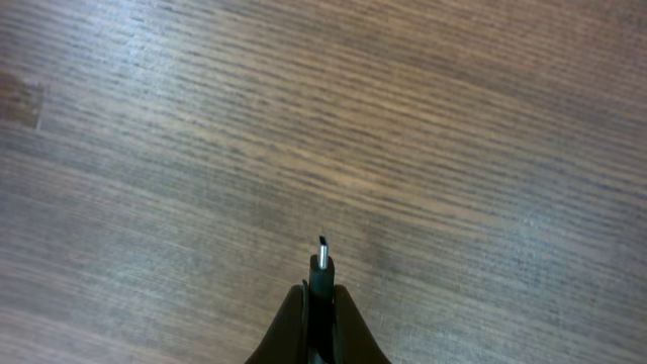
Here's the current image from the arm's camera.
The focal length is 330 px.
camera depth of pixel (230, 260) (inches) ... 5
sensor-to-pixel (454, 16) distance (inches) ... 4
line length pixel (422, 97) to pixel (105, 166) (inches) ... 5
camera-nearest of pixel (32, 232) and pixel (305, 338) ... pixel (305, 338)
distance from camera to pixel (422, 97) (inches) ... 4
